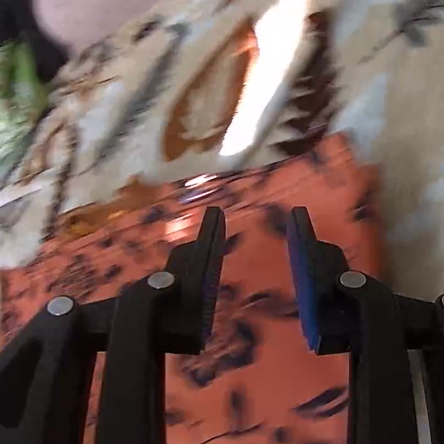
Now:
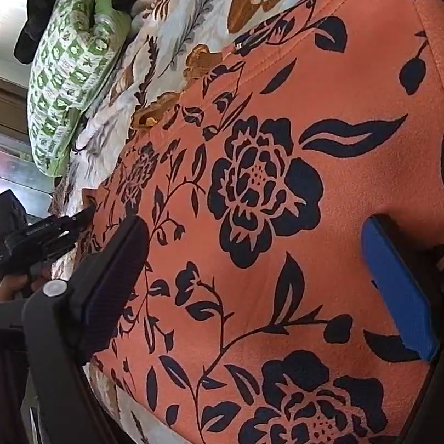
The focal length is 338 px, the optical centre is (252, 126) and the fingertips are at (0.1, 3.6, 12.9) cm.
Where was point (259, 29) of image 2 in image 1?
[201, 183]
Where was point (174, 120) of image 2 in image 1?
[110, 244]
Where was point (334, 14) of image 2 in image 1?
[281, 202]
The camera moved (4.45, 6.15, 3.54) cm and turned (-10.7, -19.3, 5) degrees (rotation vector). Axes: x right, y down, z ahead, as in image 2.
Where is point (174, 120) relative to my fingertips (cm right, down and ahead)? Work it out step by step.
In image 1: (110, 244)
Lens distortion: too large to triangulate
Depth ≈ 27.4 cm
Right of the camera ≈ -6.5 cm
Down from the camera ≈ -0.5 cm
From the fingertips = (right, down, depth) - fingertips = (-6.5, -0.5, 27.4) - (0.1, 3.6, 12.9) = (-6.6, -4.1, 14.5) cm
Would the fingertips close on that exact spot? no
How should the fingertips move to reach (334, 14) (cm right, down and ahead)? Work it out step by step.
In image 1: (281, 202)
Lens distortion: too large to triangulate
Depth ≈ 15.4 cm
Right of the camera ≈ 3.9 cm
Down from the camera ≈ -5.4 cm
From the fingertips = (right, down, depth) - fingertips = (3.9, -5.4, 15.4) - (0.1, 3.6, 12.9) = (3.8, -9.0, 2.5) cm
Would the fingertips close on that exact spot? no
